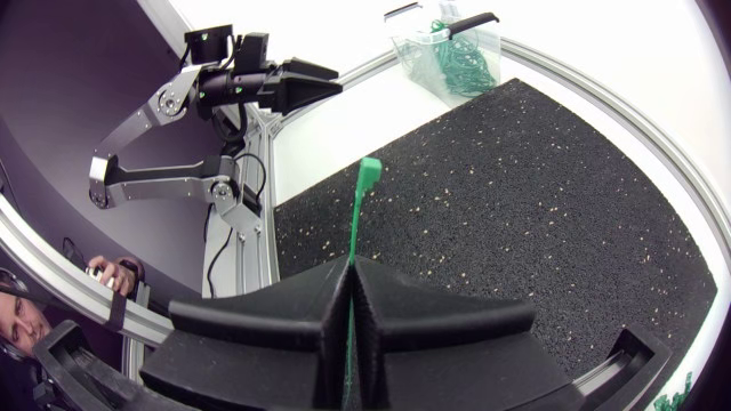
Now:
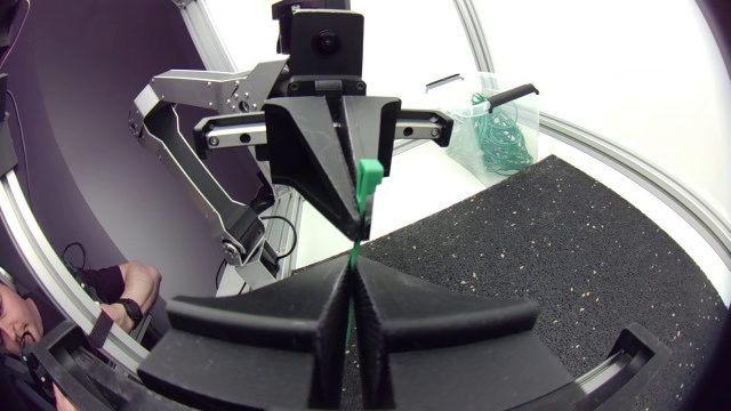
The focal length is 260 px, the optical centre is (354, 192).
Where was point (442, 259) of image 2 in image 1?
[415, 178]
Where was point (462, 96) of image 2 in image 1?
[421, 23]
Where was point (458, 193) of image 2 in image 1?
[424, 114]
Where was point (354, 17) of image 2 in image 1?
moved
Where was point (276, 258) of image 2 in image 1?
[256, 197]
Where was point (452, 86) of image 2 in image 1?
[411, 14]
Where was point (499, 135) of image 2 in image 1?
[461, 59]
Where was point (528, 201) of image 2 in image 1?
[493, 121]
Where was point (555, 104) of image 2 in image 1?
[517, 31]
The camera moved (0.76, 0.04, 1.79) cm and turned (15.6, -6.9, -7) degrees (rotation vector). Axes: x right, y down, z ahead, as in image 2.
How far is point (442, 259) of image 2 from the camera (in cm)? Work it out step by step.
In image 1: (415, 178)
Lens distortion: small
Without the rotation = (415, 178) rotated by (-15.6, 6.9, 7) degrees = (448, 261)
Disparity in x = 448 − 442 = 6 px, too small to triangulate
Estimated depth ≈ 36.0 cm
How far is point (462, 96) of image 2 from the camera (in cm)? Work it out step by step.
In image 1: (421, 23)
Lens distortion: too large to triangulate
Estimated depth ≈ 61.3 cm
